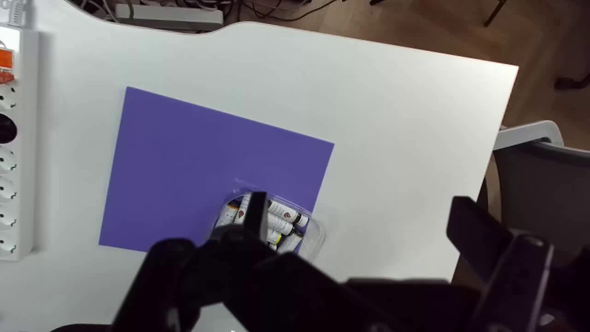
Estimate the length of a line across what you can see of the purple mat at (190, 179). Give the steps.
Real span ≈ 32.6 cm
Edge pixels: (112, 165), (315, 203)
Apparent span = √((315 - 112)² + (203 - 165)²) = 207 px
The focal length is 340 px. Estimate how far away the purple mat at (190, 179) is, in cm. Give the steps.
Distance from the camera = focal length · real span / apparent span = 340 · 32.6 / 207 = 53.5 cm
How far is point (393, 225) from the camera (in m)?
0.648
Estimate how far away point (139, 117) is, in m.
0.490
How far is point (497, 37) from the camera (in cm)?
165.3
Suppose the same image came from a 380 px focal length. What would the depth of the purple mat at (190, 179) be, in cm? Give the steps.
Distance from the camera = focal length · real span / apparent span = 380 · 32.6 / 207 = 59.8 cm
